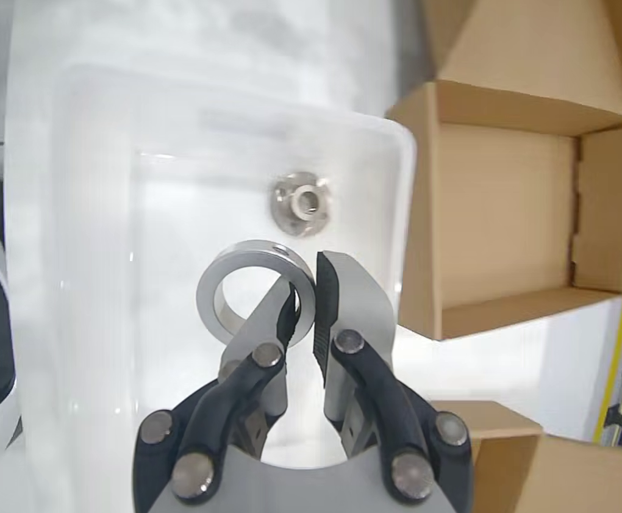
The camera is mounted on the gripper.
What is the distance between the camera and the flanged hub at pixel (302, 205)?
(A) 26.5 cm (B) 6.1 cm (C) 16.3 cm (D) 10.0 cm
(A)
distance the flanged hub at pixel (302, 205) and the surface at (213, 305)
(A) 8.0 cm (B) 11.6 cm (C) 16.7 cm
(C)
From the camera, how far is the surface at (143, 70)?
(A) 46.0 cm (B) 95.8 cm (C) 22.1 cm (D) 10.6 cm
(C)
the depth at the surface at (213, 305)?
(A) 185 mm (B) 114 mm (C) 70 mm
(B)
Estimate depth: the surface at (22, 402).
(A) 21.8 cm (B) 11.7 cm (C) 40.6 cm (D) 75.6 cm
(A)
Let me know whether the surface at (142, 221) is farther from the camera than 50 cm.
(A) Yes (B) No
(B)
